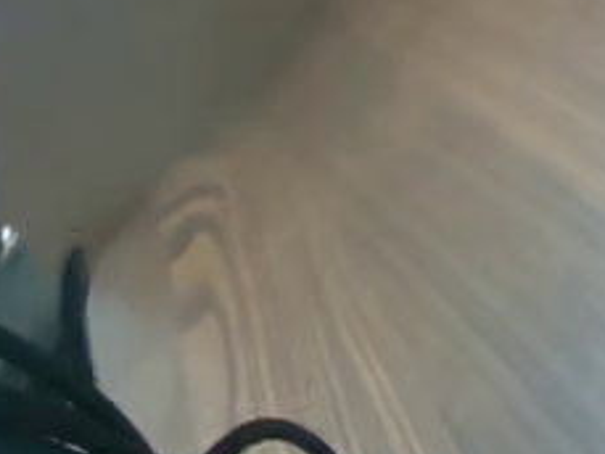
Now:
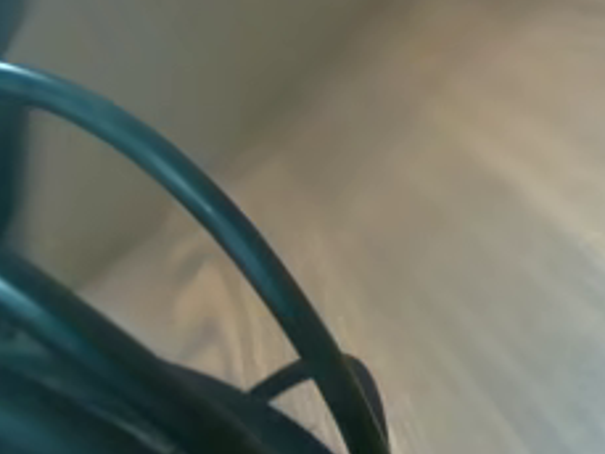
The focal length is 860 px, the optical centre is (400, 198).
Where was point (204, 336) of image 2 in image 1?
[201, 305]
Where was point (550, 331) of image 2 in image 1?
[537, 266]
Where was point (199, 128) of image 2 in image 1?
[182, 100]
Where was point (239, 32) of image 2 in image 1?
[214, 1]
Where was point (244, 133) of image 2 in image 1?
[228, 102]
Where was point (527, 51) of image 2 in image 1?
out of view
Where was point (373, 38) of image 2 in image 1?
out of view
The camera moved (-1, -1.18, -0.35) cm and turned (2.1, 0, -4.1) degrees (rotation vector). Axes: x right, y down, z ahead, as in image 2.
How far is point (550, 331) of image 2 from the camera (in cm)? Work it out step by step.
Match in image 1: (537, 266)
Lens distortion: small
With the camera's turn undone = (537, 266) rotated by (-2.1, 0, 4.1) degrees = (531, 307)
Shift in y = 307 - 331 = -24 px
Pixels from centre = 307 - 198 = 109 px
Depth = (focal length * move down - pixels from centre * move ahead) / shift = (860 * (-1.18) - 109 * (-0.35)) / (-24) = (-1014.8 - (-38.15)) / (-24) = -976.65 / (-24) = 40.7 cm
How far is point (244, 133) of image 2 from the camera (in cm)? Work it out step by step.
Match in image 1: (228, 102)
Lens distortion: small
With the camera's turn undone = (228, 102) rotated by (-2.1, 0, 4.1) degrees = (235, 122)
Shift in y = 122 - 133 = -11 px
Pixels from centre = 122 - 198 = -76 px
Depth = (focal length * move down - pixels from centre * move ahead) / shift = (860 * (-1.18) - (-76) * (-0.35)) / (-11) = (-1014.8 - 26.6) / (-11) = -1041.4 / (-11) = 94.7 cm
